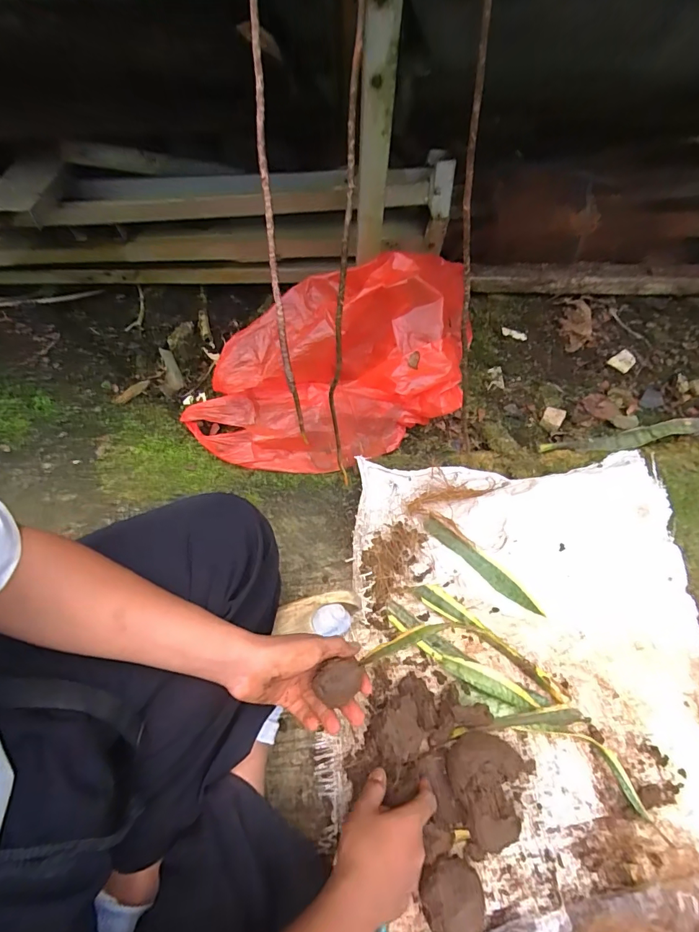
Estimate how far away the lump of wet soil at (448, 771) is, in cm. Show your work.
Opposite edges: (364, 735), (520, 820)
Actual size: about 21.2 cm
Size in the image = sqrt((520 - 364)^2 + (820 - 735)^2) = 178 px
Focal length: about 430 px
Depth = focal length * actual size / size in the image = 430 * 21.2 / 178 = 51.2 cm
